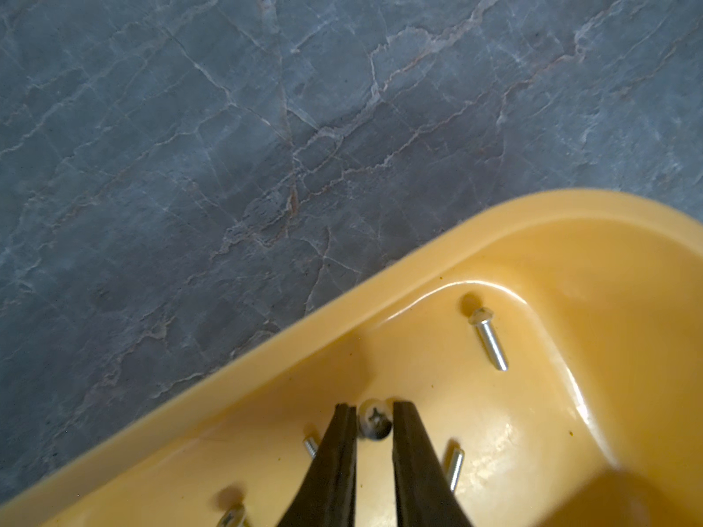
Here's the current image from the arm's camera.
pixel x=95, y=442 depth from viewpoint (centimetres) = 12
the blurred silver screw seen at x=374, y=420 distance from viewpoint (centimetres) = 11
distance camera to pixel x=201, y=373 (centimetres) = 12
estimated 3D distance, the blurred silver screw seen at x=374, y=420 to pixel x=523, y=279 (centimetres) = 8
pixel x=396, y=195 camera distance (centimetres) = 12
